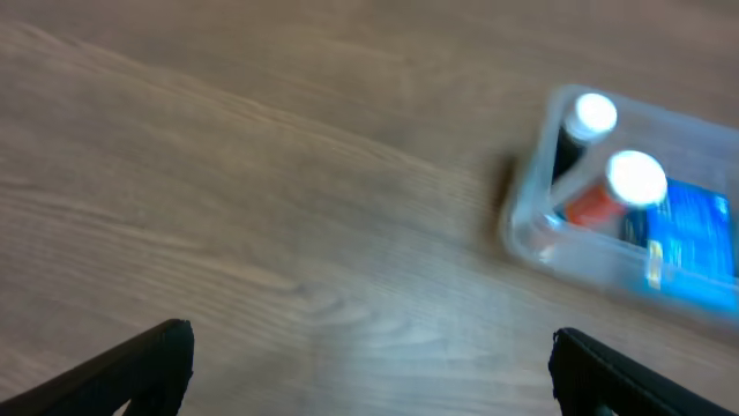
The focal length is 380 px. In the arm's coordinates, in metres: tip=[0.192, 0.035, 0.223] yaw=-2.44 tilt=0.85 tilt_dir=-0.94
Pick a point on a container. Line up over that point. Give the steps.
Container: pixel (581, 253)
Where the gripper would land: (346, 355)
Gap right in the image ≈ 0.184 m
Gap up in the image ≈ 0.078 m
Image right, in the arm's axes = (cos(yaw), sin(yaw)) = (cos(-2.44), sin(-2.44)) = (-0.764, -0.645)
Image up, in the arm's axes = (-sin(yaw), cos(yaw)) = (0.645, -0.764)
Move = gap right × image right + gap up × image up = 0.184 × (-0.764, -0.645) + 0.078 × (0.645, -0.764) = (-0.090, -0.178) m
Target = tip + move = (0.192, 0.035) + (-0.090, -0.178) = (0.102, -0.143) m
Distance to move = √((-0.090)² + (-0.178)²) = 0.199 m
Lined up before the move (within 0.02 m)? 0.199 ≥ 0.02, so no
